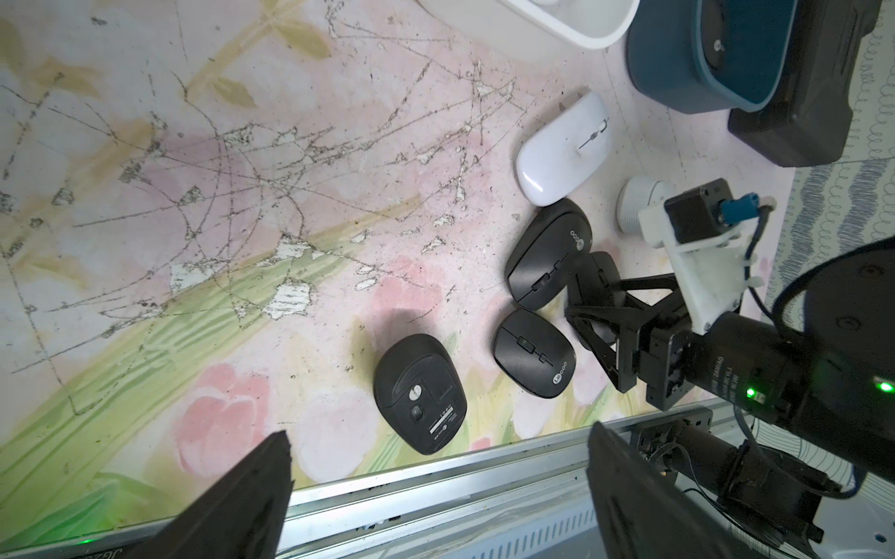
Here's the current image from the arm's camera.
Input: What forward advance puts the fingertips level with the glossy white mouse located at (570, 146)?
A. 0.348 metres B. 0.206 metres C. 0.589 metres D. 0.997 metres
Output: B. 0.206 metres
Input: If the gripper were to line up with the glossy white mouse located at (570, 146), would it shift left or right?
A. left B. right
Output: B. right
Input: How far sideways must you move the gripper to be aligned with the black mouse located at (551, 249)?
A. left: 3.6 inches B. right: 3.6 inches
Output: B. right: 3.6 inches
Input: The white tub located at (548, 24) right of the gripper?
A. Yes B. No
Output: A. Yes
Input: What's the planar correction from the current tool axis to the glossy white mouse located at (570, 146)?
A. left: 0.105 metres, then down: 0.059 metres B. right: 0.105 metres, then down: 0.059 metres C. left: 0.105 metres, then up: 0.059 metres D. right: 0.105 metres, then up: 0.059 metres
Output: D. right: 0.105 metres, then up: 0.059 metres
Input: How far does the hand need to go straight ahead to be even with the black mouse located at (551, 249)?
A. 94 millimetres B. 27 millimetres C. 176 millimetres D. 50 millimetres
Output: C. 176 millimetres
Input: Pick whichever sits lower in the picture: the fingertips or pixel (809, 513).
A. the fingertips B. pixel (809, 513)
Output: B. pixel (809, 513)
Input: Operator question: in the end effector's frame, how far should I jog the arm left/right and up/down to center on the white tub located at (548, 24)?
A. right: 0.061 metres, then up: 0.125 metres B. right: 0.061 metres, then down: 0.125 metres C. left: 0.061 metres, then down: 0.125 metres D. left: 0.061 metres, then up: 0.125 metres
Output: A. right: 0.061 metres, then up: 0.125 metres
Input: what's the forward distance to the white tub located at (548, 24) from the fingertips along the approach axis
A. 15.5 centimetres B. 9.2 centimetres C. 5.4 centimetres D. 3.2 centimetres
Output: A. 15.5 centimetres
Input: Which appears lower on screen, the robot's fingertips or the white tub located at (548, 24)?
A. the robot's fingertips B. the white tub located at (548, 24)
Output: A. the robot's fingertips
